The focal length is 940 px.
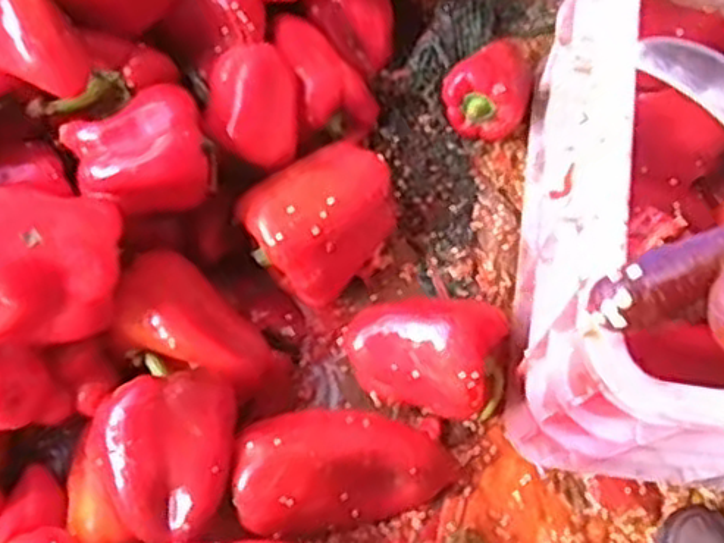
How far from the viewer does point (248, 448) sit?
2.034ft

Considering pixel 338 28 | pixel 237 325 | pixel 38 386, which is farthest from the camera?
pixel 338 28

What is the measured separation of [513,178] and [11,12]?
38.6 cm

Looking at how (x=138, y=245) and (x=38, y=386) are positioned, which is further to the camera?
(x=138, y=245)

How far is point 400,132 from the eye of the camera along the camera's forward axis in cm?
74.9

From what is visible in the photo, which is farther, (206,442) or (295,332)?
(295,332)

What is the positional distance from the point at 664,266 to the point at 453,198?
0.493 meters

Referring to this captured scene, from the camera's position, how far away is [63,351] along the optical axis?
63.0 centimetres

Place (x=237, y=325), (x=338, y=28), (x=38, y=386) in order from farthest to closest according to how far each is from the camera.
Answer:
(x=338, y=28) > (x=237, y=325) > (x=38, y=386)

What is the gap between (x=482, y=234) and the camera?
0.731 metres

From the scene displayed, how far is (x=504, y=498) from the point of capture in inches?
26.63

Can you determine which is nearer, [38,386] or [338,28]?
[38,386]

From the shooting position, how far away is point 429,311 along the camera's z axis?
2.098ft

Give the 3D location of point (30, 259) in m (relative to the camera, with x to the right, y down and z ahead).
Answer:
(-0.194, -0.007, 0.555)

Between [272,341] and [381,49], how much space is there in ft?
0.833

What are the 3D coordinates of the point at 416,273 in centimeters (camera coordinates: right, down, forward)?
(4.2, 0.2, 72.2)

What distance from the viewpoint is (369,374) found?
0.671 m

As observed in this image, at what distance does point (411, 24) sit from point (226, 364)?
1.079 feet

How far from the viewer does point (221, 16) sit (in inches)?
27.62

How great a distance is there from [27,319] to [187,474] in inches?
5.47

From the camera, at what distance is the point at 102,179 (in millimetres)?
615

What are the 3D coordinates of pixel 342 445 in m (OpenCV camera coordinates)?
(-0.013, 0.116, 0.625)

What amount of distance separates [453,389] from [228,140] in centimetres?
23.4
